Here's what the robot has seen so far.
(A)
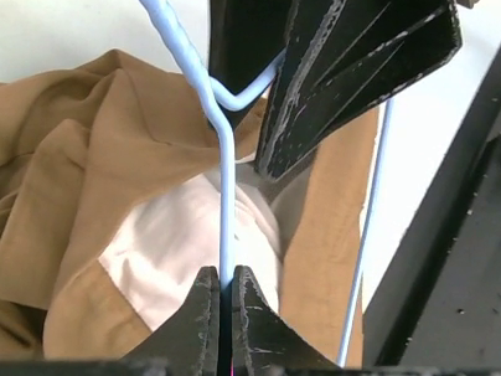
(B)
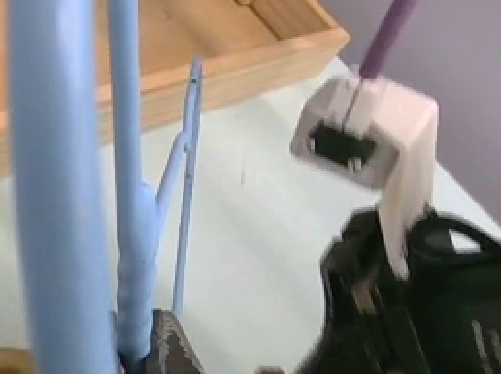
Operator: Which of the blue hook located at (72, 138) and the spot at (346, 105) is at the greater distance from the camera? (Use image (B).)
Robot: It would be the spot at (346, 105).
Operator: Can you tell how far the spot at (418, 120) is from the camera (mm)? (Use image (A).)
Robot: The camera is 459 mm from the spot at (418, 120).
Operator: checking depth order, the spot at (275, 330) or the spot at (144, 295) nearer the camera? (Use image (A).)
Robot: The spot at (275, 330) is nearer the lens.
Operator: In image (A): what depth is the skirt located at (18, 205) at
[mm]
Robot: It's roughly 231 mm from the lens.
